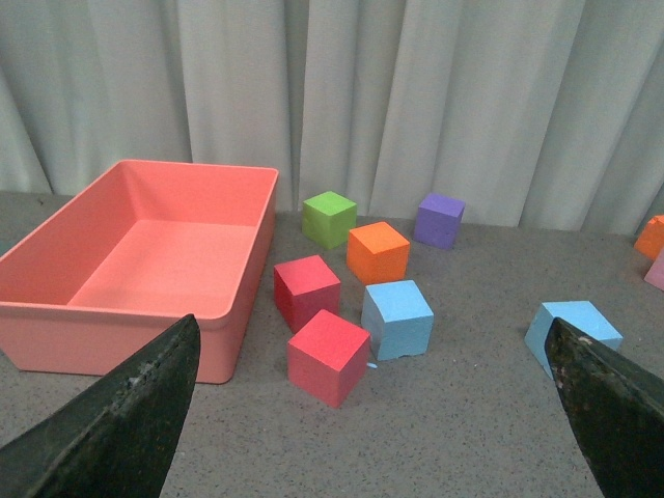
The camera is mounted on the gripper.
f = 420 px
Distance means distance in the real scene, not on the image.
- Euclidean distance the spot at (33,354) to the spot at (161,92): 42 centimeters.
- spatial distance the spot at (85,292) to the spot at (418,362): 42 centimeters.
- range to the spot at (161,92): 63 centimeters.
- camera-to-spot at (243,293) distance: 42 centimeters.
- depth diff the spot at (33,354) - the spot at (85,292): -12 centimeters.
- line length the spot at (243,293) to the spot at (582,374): 37 centimeters.
